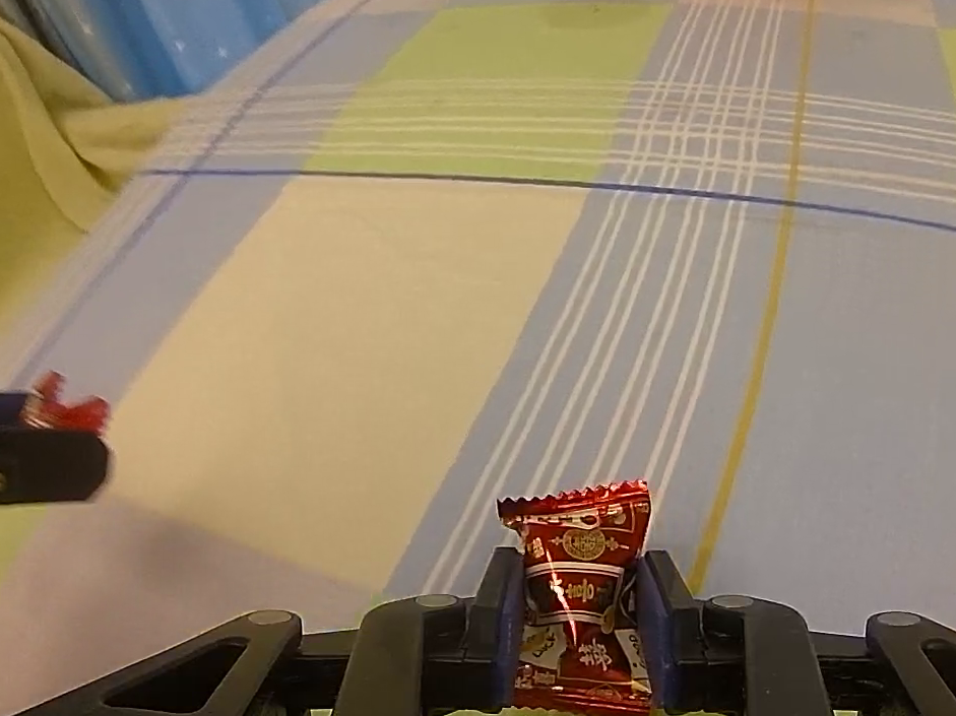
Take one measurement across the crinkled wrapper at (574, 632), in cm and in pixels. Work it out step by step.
True size ≈ 4.3 cm
Opposite edges: (574, 491), (574, 713)
Apparent size = 713 - 491 = 222 px
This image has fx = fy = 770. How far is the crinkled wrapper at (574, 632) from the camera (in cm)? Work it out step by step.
Depth = focal length · true size / apparent size = 770 · 4.3 / 222 = 14.9 cm
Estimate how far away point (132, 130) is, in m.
0.931
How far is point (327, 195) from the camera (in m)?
0.317
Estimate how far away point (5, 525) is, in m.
0.226
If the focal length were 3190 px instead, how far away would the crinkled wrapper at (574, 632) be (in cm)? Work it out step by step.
Depth = focal length · true size / apparent size = 3190 · 4.3 / 222 = 61.8 cm
